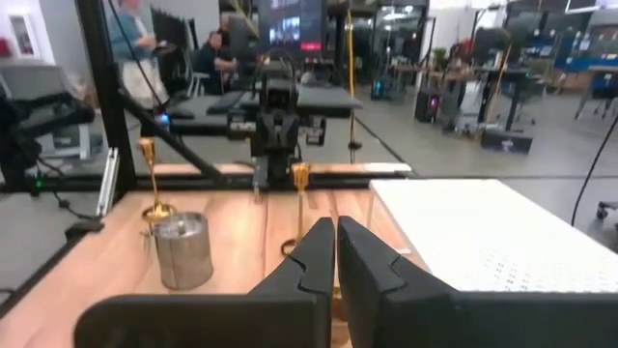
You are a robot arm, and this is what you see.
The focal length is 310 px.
The surface at [323, 58] — depth? Tell me briefly.
43.7in or so.

Give me the depth of the surface at [409, 224]. Tell me briefly.
It's about 15.4in away.

More than 300in between the camera and the surface at [577, 165]? (yes/no)
No.

The surface at [436, 121]: more than 80in from the lens or not? (yes/no)
Yes.

Estimate the distance between the camera and the surface at [73, 321]. Tell me briefly.
15.8in from the camera.

